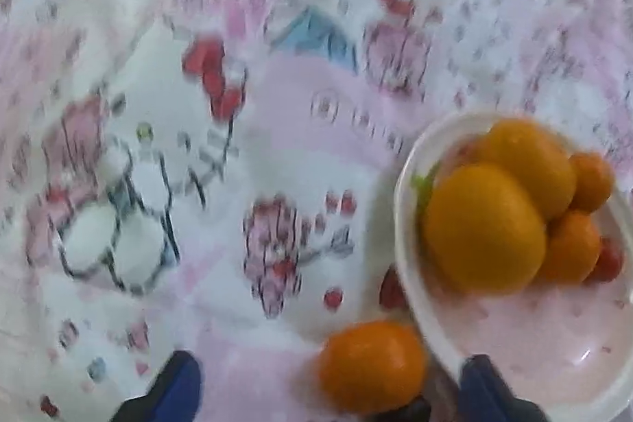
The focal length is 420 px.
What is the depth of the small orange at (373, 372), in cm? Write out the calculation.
Actual size ≈ 3.7 cm
Edge pixels: (364, 323), (381, 412)
Size in the image = √((381 - 364)² + (412 - 323)²) = 91 px
Depth = focal length · actual size / size in the image = 420 · 3.7 / 91 = 17.1 cm
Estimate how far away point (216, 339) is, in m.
0.167
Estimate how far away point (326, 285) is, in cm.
19.1
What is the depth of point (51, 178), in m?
0.163
